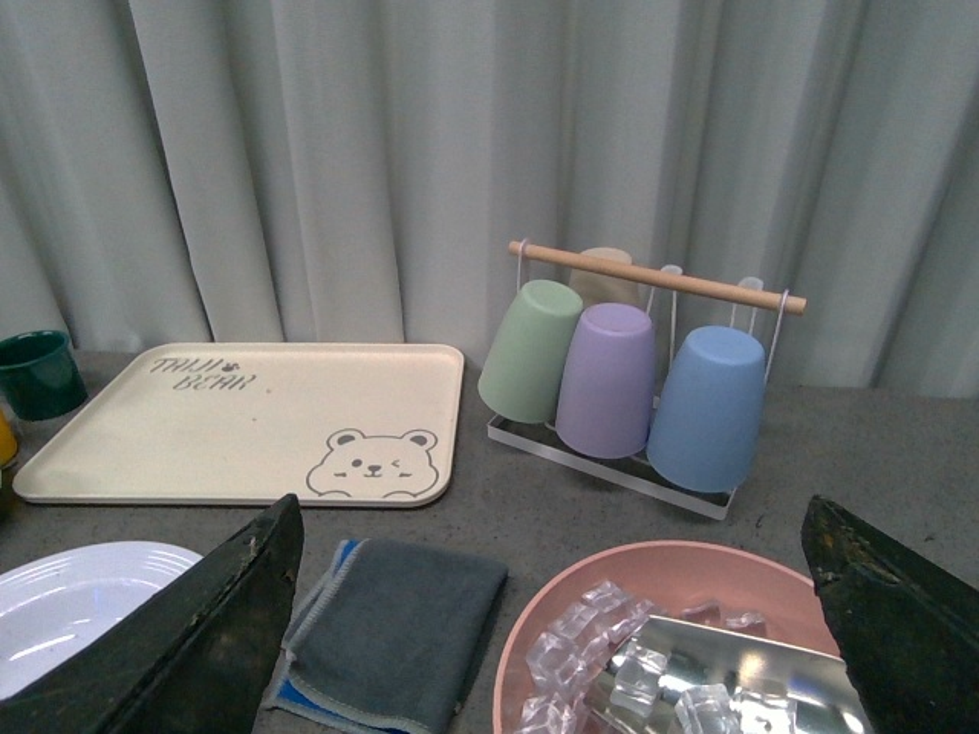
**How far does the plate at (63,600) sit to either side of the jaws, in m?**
left: 0.290 m

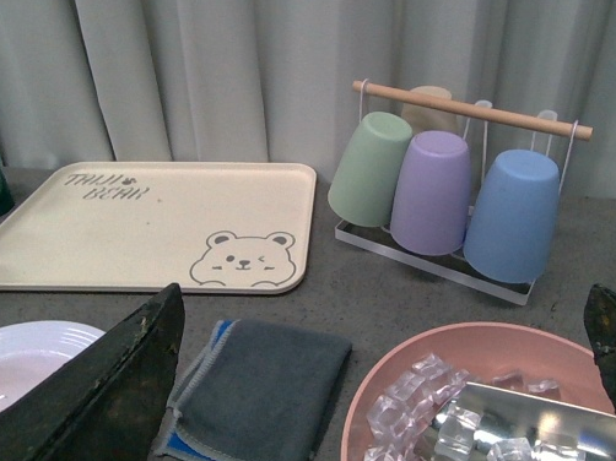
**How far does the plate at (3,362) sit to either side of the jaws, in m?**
left: 0.284 m

